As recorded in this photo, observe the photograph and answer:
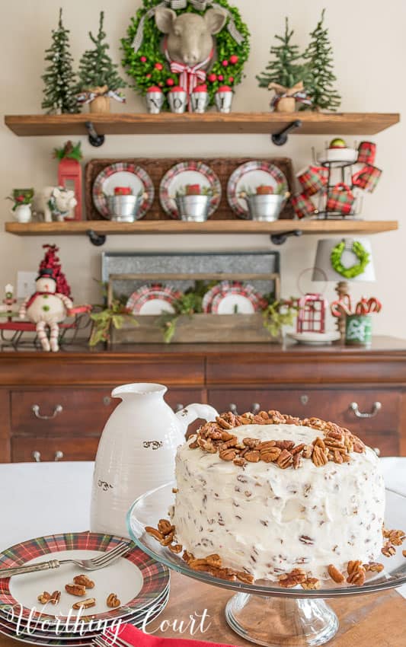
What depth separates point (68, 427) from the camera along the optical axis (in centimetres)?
246

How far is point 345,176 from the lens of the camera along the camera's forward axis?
3.03m

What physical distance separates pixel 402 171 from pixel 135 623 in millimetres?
2731

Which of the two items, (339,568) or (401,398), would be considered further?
(401,398)

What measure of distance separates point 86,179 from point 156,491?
227cm

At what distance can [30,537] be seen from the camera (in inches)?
40.2

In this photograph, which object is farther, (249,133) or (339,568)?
(249,133)

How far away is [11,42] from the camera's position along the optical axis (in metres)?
2.95

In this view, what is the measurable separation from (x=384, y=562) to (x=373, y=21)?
2823mm

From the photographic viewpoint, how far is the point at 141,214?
2975 millimetres

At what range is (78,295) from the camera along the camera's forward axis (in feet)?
9.88

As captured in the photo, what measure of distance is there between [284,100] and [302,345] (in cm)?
104

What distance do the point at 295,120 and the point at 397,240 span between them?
0.77 meters

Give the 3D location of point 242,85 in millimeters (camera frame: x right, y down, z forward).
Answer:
(180, -1080, 2986)

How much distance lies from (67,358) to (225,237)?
99cm

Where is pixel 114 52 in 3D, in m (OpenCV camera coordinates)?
(-0.40, -1.21, 2.95)

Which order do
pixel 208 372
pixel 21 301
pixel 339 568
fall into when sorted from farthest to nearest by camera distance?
pixel 21 301
pixel 208 372
pixel 339 568

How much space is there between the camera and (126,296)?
2959 millimetres

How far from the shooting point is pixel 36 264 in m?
3.00

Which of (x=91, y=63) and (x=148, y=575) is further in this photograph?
(x=91, y=63)

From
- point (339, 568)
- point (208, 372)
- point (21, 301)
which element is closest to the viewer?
point (339, 568)

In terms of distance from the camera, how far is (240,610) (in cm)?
76

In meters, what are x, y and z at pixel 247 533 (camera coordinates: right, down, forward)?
(0.05, 0.25, 0.77)
